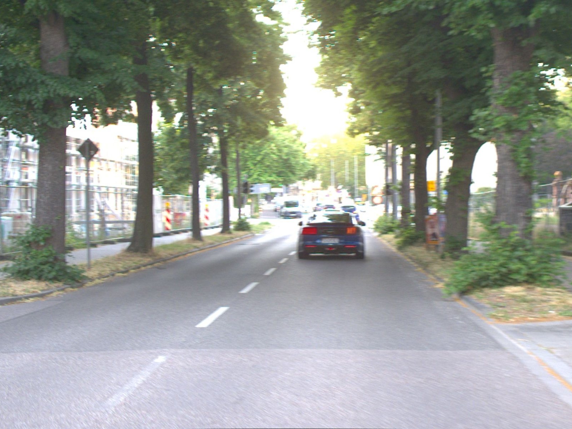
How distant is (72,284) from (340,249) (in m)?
11.9

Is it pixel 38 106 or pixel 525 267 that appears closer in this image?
pixel 525 267

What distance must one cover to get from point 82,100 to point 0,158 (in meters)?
37.4

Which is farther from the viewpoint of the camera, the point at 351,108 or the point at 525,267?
the point at 351,108

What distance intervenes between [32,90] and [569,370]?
14854mm

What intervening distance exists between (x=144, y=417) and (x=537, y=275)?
10715mm

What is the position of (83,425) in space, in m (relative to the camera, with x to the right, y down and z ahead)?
(-1.35, 1.40, 8.19)

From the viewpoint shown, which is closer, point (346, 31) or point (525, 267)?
point (525, 267)

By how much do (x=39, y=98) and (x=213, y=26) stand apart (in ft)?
51.5

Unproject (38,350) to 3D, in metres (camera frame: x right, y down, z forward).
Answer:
(-2.55, 1.40, 12.66)

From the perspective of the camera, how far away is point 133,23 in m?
26.6

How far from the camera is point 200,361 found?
1148 cm

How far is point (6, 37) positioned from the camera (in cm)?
2252

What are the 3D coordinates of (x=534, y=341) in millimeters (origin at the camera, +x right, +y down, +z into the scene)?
(2677, 1355, 13187)

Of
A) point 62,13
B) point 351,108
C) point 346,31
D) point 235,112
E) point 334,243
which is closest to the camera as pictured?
point 62,13

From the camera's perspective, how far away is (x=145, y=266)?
31165 mm

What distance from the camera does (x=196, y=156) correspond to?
59.2 m

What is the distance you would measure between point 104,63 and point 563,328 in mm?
12597

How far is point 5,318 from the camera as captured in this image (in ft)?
55.3

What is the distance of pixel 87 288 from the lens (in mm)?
23480

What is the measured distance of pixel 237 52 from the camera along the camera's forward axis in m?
37.1

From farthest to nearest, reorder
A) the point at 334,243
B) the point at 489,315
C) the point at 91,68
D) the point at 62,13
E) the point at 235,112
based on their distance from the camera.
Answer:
the point at 235,112 → the point at 334,243 → the point at 91,68 → the point at 62,13 → the point at 489,315

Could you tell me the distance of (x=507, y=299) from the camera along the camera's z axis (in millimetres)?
17414
